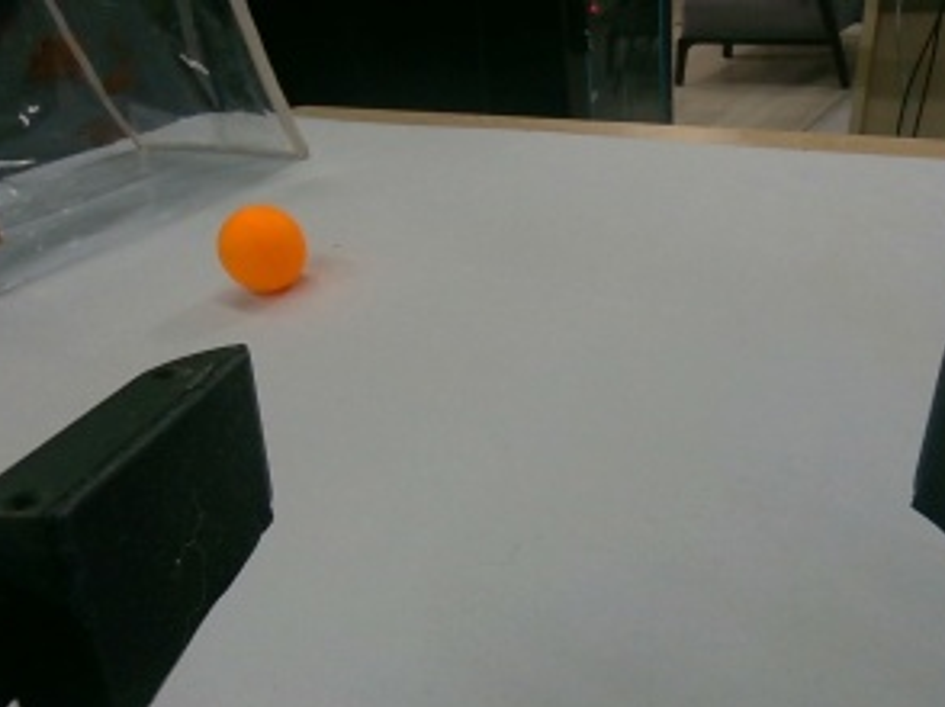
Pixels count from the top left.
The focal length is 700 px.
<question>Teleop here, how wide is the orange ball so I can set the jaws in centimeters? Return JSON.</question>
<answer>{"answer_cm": 3.8}</answer>
